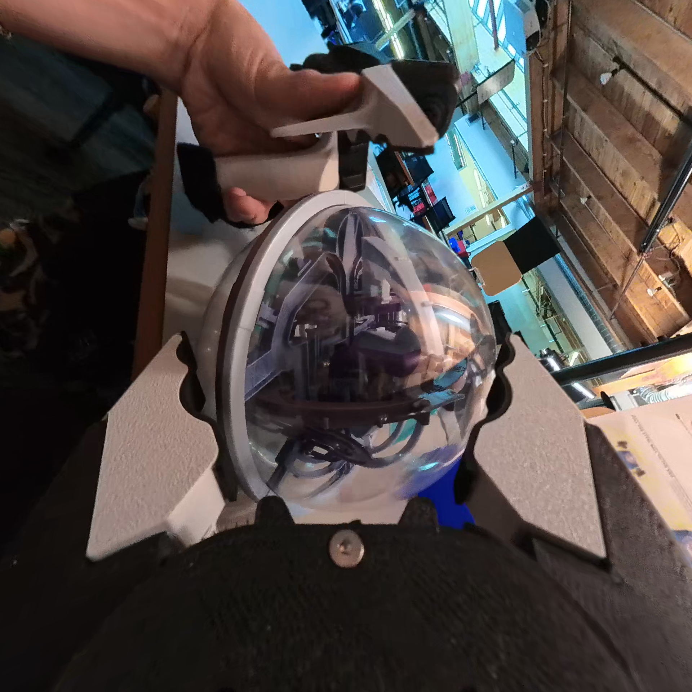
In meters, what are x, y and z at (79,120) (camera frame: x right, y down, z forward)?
(-0.903, -0.762, 0.983)

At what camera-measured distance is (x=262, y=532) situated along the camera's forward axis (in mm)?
52

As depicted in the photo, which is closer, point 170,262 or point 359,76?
point 359,76

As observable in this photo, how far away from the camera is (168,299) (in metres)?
0.176

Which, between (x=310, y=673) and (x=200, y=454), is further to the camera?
(x=200, y=454)

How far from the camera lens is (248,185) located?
0.181 m

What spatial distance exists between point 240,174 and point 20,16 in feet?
0.361

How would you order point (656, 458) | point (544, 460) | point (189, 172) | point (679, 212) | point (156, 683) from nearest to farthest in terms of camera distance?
point (156, 683) → point (544, 460) → point (189, 172) → point (656, 458) → point (679, 212)

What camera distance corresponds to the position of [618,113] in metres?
3.978

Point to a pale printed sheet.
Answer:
(655, 468)

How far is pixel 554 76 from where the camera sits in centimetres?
449.6

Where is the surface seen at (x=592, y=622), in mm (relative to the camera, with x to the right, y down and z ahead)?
(38, 43, 45)

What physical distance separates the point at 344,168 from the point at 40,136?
122.6 centimetres

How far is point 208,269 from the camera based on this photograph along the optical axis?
0.694 feet

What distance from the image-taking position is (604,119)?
160.61 inches

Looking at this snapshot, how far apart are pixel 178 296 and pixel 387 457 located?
15.8 cm

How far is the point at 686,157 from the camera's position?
2812 mm

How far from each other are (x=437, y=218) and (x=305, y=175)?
498.7cm
